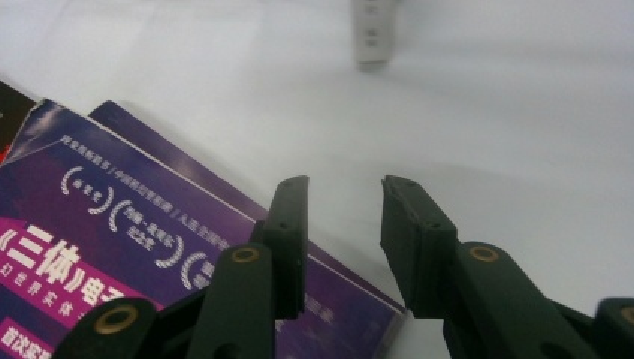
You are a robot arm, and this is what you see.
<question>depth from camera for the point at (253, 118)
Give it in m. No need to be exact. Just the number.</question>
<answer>0.16</answer>
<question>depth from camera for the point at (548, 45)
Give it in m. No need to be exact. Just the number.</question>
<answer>0.14</answer>
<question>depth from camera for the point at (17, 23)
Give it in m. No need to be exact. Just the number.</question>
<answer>0.23</answer>
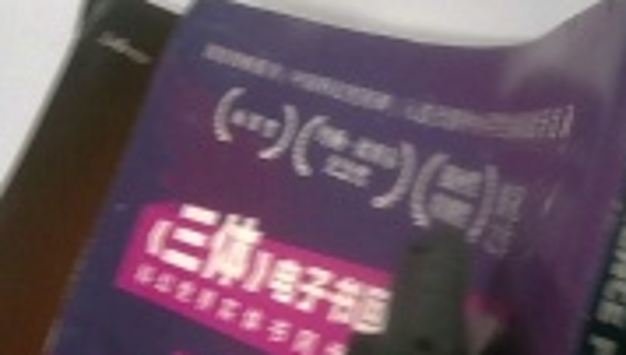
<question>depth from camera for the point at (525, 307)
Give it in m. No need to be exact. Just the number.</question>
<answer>0.08</answer>
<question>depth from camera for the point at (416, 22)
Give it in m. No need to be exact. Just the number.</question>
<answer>0.18</answer>
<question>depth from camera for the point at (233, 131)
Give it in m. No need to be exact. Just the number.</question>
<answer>0.20</answer>
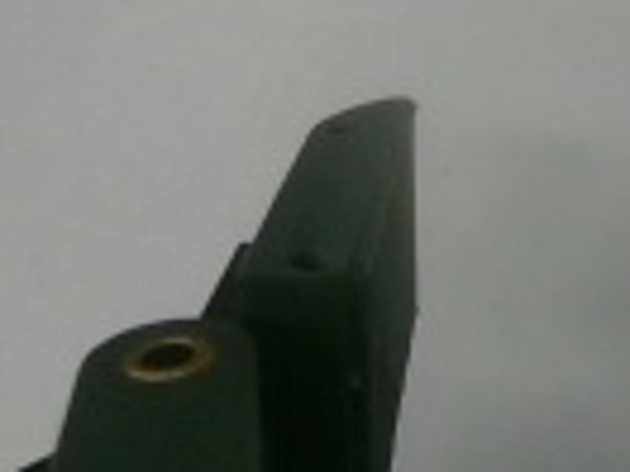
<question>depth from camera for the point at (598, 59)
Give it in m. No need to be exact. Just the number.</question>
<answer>0.14</answer>
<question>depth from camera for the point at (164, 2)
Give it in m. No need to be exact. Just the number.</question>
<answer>0.19</answer>
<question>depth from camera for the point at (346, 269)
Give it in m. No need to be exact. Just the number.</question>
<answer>0.07</answer>
